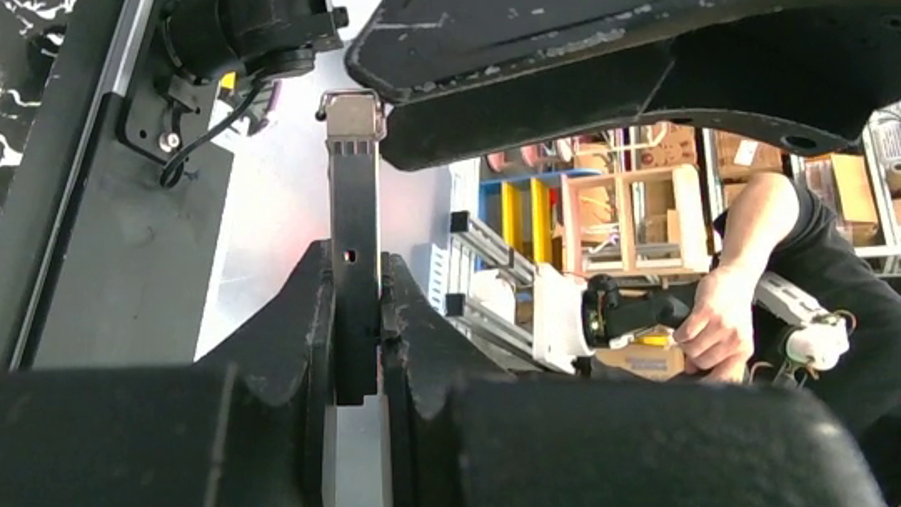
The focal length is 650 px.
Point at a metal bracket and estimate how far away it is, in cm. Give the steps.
Position in the image: (354, 117)
Opposite edges: (349, 90), (369, 394)
Apparent size = sqrt((369 - 349)**2 + (394 - 90)**2) = 305 px
True size ~ 5.5 cm
Depth = focal length * true size / apparent size = 650 * 5.5 / 305 = 11.7 cm
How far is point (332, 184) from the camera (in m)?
0.12
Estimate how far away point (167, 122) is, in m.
0.47
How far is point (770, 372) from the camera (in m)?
0.88
